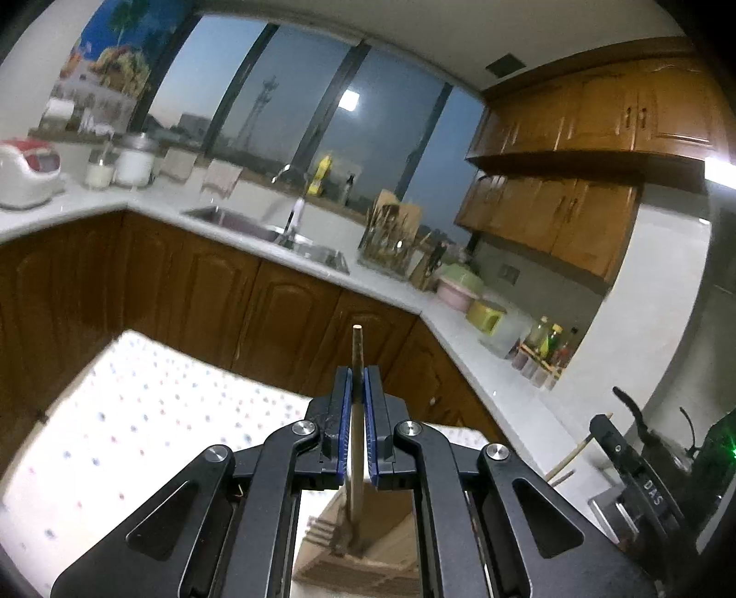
The point at (123, 198) further away than the point at (316, 99)?
=> Nope
The point at (143, 170) further away than the point at (241, 139)?
=> Nope
I want to know how far the point at (157, 296) is from the camera. Answer in millimetres. Number only.
=> 1069
So how far away from us is the point at (248, 250) in this picture? Answer in millimetres. Number only.
=> 1052
How far does the camera sit from the point at (192, 239)? Answer in millimetres. Number only.
=> 1007
